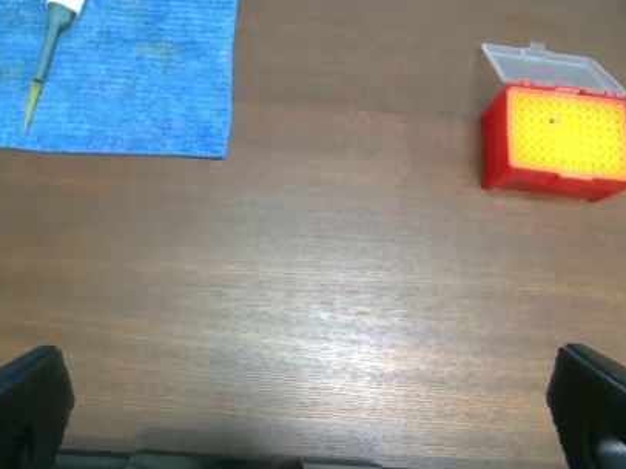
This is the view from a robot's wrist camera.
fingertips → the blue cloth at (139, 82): 17.6 in
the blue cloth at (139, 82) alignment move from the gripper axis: left by 7.1 in / down by 1.9 in
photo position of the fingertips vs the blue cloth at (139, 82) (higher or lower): lower
